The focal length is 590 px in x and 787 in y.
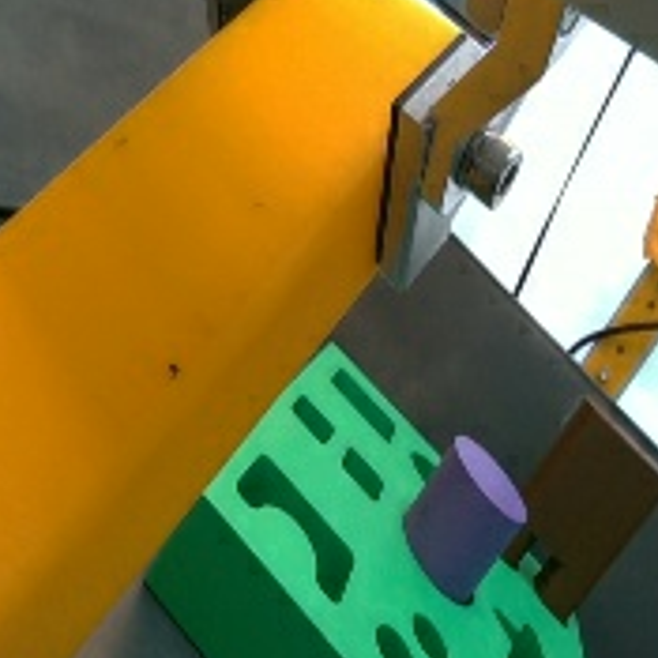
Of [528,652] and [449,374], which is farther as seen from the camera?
[449,374]

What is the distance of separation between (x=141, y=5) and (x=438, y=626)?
444 millimetres

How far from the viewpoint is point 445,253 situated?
563 millimetres

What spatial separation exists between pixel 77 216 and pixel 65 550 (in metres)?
0.043

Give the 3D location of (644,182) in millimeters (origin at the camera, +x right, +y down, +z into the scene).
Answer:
(697, -245, 1312)

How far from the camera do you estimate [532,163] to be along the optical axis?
4.576 feet

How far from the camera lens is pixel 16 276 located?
0.097m

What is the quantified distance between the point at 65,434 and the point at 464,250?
0.504 meters

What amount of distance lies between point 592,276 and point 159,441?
4.427ft

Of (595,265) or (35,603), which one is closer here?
(35,603)

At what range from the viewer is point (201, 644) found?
270mm

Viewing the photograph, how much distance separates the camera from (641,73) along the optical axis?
136.3cm

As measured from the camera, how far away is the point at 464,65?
11.1 cm

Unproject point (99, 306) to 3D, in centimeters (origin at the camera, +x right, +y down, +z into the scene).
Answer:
(-3.8, -0.3, 9.5)

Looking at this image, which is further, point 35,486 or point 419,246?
point 419,246

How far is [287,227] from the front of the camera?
0.102 m

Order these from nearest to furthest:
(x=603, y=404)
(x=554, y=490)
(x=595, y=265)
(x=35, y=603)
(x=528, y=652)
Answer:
1. (x=35, y=603)
2. (x=528, y=652)
3. (x=554, y=490)
4. (x=603, y=404)
5. (x=595, y=265)

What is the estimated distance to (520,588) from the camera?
0.409 meters

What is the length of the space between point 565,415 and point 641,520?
13.2 centimetres

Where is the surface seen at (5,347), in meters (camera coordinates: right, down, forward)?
(-0.052, 0.002, 0.092)

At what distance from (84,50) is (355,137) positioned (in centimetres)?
41.0

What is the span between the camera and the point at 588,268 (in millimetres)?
1303

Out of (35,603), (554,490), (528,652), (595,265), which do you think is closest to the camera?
(35,603)
